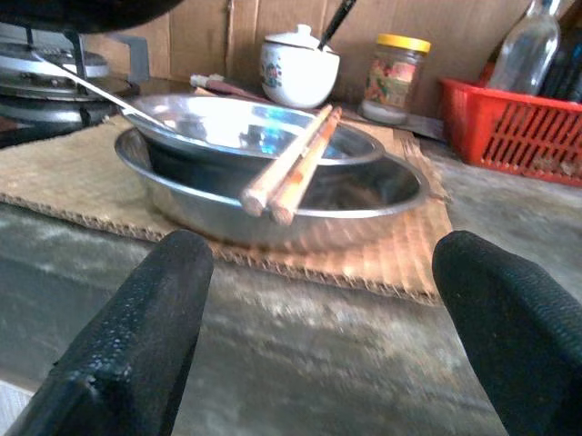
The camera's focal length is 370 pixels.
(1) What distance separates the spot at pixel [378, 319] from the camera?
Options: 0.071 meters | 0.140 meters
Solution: 0.140 meters
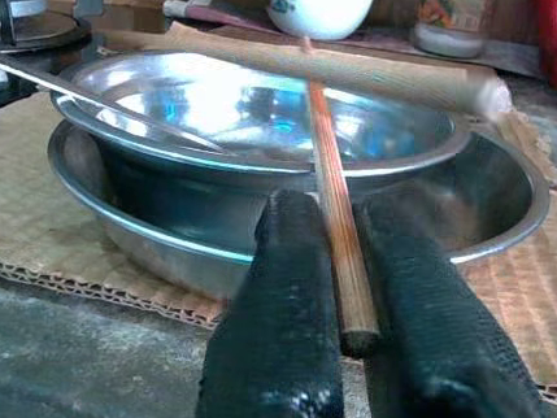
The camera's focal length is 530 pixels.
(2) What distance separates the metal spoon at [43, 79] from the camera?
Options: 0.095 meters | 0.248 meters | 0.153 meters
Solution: 0.153 meters
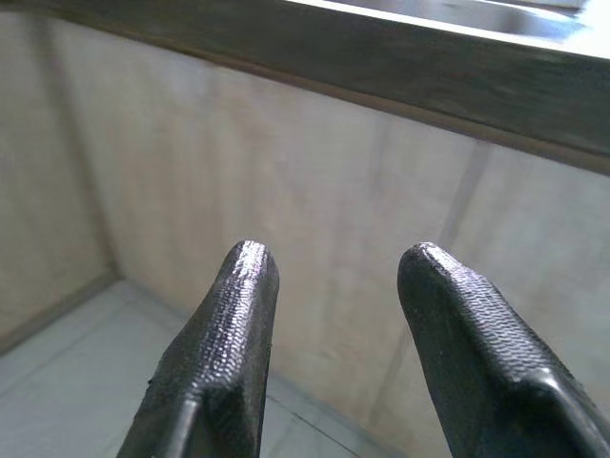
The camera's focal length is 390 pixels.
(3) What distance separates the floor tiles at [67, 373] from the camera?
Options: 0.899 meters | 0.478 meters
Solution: 0.899 meters
